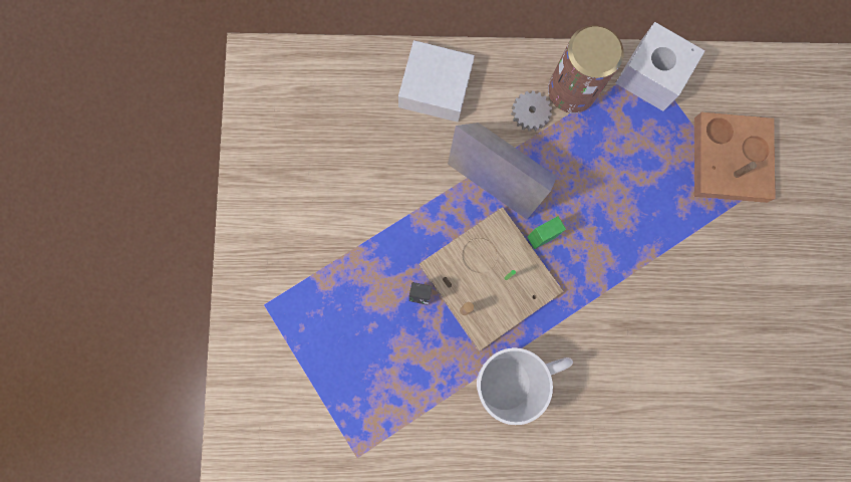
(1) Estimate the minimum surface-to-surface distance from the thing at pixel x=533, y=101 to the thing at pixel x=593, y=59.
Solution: Roughly 5 mm
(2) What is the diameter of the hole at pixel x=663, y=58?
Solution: Roughly 32 mm
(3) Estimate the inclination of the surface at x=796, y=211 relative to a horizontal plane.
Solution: Roughly 0 degrees
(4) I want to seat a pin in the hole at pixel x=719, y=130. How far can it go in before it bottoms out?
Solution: Roughly 14 mm
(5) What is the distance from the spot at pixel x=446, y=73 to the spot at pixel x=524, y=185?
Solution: Roughly 199 mm
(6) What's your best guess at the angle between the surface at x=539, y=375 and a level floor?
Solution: Roughly 85 degrees
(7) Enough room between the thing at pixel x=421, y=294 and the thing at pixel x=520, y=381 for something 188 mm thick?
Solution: No
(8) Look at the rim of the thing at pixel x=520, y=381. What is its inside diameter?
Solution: Roughly 77 mm
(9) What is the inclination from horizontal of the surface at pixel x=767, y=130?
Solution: Roughly 0 degrees
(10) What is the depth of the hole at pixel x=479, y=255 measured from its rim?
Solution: Roughly 4 mm
